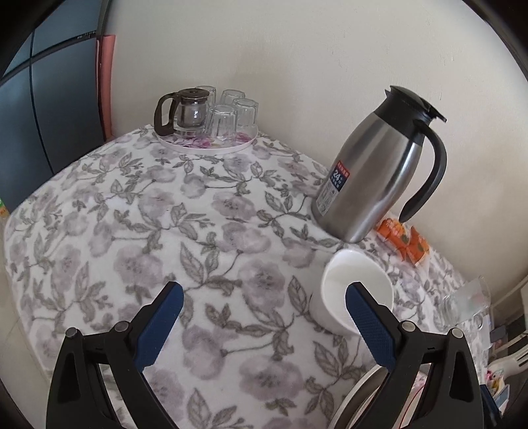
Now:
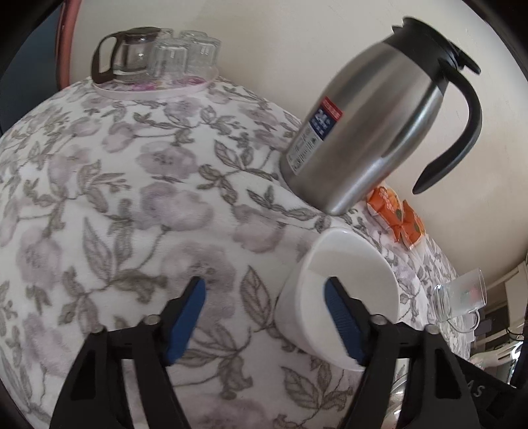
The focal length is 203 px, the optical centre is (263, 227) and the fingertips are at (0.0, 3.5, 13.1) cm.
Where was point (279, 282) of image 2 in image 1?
[312, 286]
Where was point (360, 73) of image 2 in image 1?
[360, 141]
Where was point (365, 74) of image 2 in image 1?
[363, 142]
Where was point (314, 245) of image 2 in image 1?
[330, 261]
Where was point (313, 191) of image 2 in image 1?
[336, 226]
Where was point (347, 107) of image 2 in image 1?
[353, 167]
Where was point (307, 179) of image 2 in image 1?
[331, 218]
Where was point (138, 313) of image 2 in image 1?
[222, 302]
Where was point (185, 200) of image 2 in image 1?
[252, 234]
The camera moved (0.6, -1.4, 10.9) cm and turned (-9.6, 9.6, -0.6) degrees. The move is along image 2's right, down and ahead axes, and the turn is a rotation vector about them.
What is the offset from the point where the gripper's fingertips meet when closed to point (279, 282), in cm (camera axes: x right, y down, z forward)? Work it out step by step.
Match in image 1: (312, 286)
Lens distortion: too large to triangulate
Depth ≈ 18.4 cm
Right of the camera ≈ 1.5 cm
Down from the camera ≈ 5.2 cm
From the fingertips = (right, down, depth) − fingertips = (1.5, 5.2, 18.4) − (0.0, 3.5, 13.1) = (1.5, 1.7, 5.3) cm
Would the fingertips close on that exact spot? no
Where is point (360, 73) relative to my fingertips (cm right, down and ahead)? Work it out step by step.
Match in image 1: (360, 141)
Lens distortion: too large to triangulate
Depth ≈ 13.5 cm
Right of the camera ≈ 9.3 cm
Down from the camera ≈ -14.7 cm
From the fingertips = (right, down, depth) − fingertips = (9.3, -14.7, 13.5) − (0.0, 3.5, 13.1) = (9.3, -18.2, 0.4) cm
Would the fingertips close on that exact spot? no
